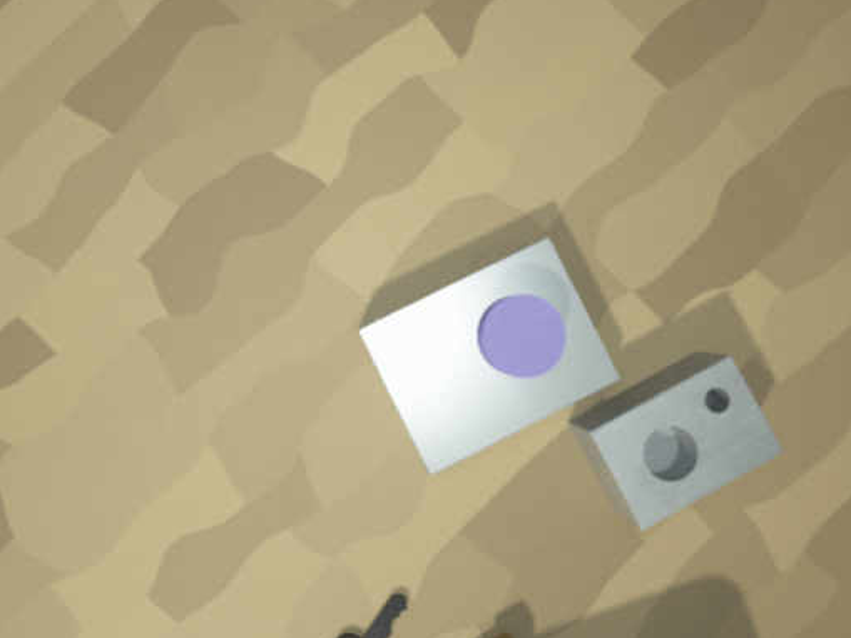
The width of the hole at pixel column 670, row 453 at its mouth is 2.1cm.
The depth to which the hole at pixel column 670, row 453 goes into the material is 1.6cm.
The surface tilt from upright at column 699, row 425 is 90°.
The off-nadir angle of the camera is 6°.
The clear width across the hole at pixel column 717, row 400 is 1.0cm.
